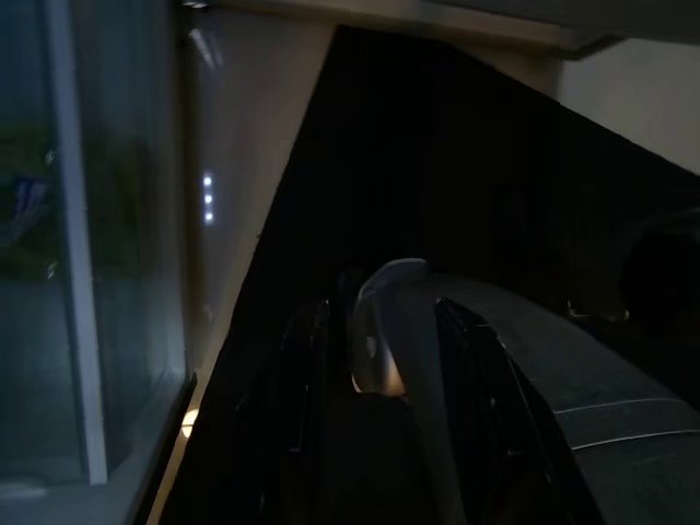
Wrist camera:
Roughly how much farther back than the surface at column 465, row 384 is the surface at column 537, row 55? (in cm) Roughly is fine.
The extra depth of the surface at column 537, row 55 over the surface at column 465, row 384 is 63 cm.

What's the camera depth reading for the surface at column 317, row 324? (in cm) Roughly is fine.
The estimated depth of the surface at column 317, row 324 from the camera is 10 cm.

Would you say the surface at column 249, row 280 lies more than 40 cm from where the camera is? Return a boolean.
true

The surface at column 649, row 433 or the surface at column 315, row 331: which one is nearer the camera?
Checking the surface at column 649, row 433 against the surface at column 315, row 331, the one with less depth is the surface at column 315, row 331.

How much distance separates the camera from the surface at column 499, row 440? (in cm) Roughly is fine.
The z-distance from the camera to the surface at column 499, row 440 is 7 cm.

